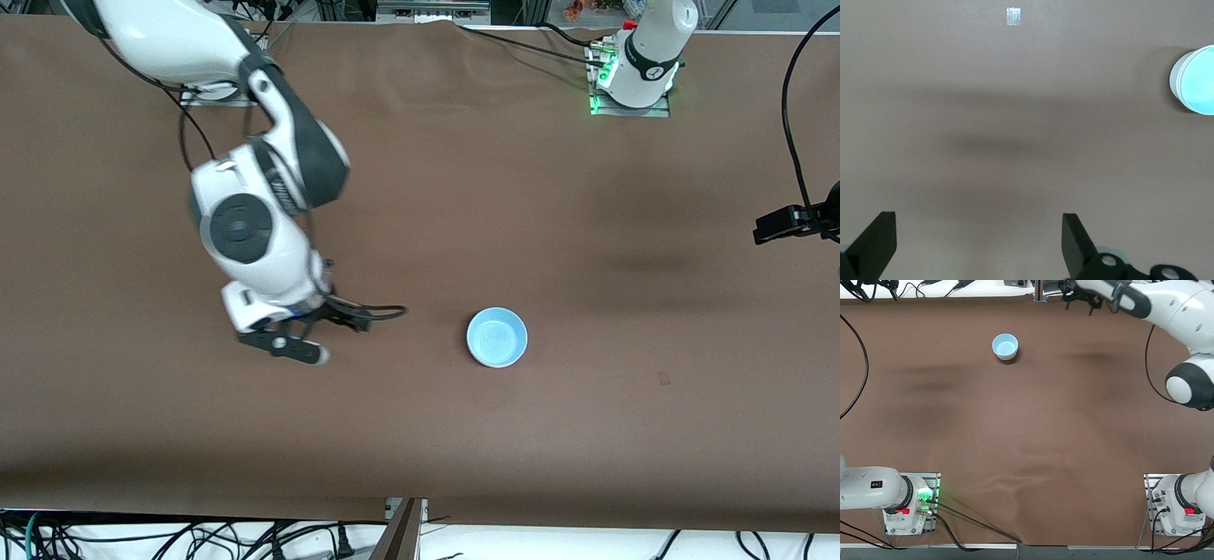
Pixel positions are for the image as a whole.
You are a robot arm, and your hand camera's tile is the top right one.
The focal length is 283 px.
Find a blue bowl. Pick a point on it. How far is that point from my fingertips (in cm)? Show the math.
Where the fingertips would meet: at (980, 218), depth ≈ 16.4 cm
Blue bowl: at (1206, 79), depth ≈ 50.4 cm
Forward = object depth - fingertip depth = 50.4 - 16.4 = 34.0 cm
Right of the fingertips ≈ 38.6 cm
Down from the fingertips ≈ -12.1 cm
Straight-line distance = √(forward² + right² + down²) = √(34.0² + 38.6² + (-12.1)²) = 52.8 cm
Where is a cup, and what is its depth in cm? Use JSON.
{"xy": [1175, 82], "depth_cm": 49.6}
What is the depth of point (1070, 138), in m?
0.548
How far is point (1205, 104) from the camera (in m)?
0.506
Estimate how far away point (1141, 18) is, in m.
0.494
